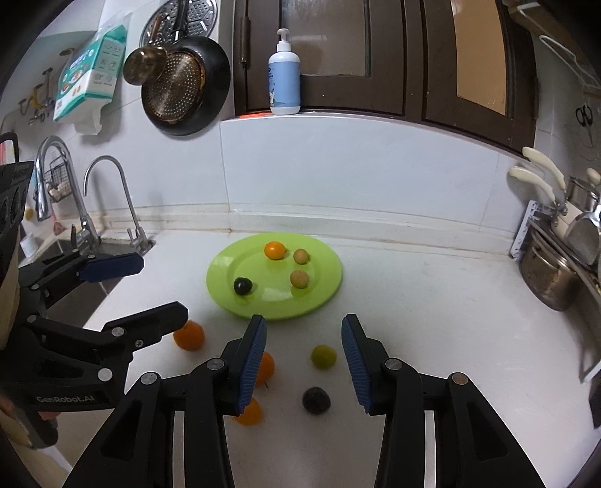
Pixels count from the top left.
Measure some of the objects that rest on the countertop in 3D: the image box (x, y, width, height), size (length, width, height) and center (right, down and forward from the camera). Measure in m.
- green round fruit: [311, 345, 26, 24], [0.026, 0.022, 0.024], [0.026, 0.131, 0.240] m

